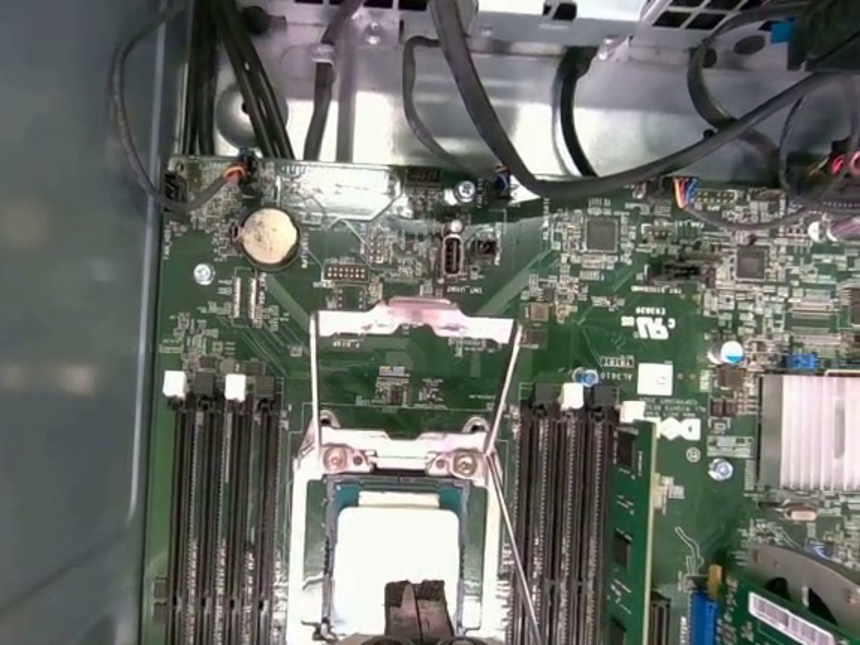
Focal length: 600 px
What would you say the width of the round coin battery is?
around 2 cm
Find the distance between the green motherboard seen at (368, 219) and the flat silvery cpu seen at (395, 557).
around 12 cm
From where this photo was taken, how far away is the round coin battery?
around 21 cm
